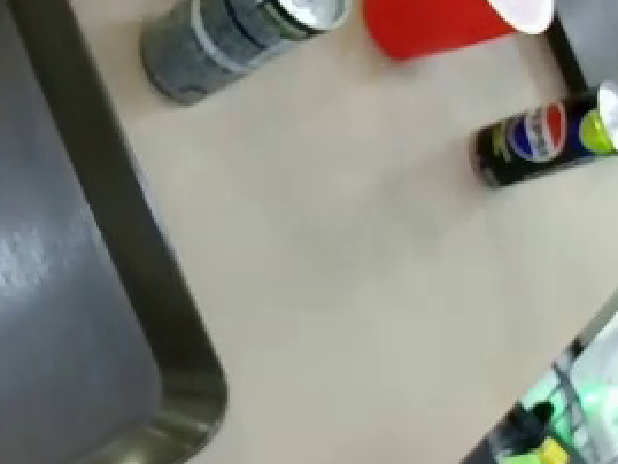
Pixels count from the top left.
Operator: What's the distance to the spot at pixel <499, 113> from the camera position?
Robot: Approximately 26.3 in.
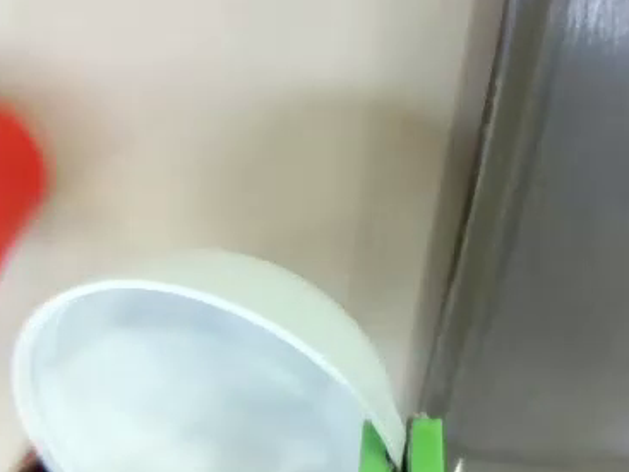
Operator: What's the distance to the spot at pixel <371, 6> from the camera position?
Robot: Approximately 7.9 in.
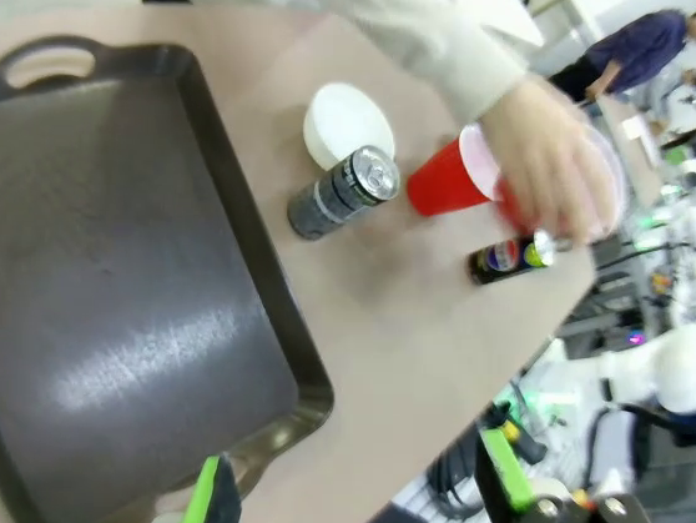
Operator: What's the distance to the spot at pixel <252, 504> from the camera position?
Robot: Approximately 13.3 in.
